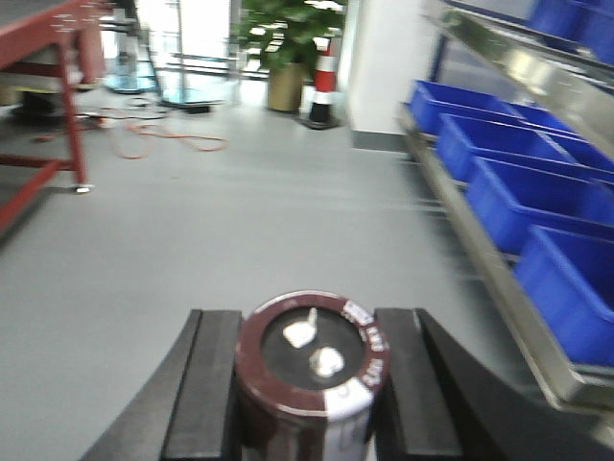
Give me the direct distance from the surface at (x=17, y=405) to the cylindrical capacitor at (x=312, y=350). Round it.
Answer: 5 ft.
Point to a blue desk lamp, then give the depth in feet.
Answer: No blue desk lamp in view.
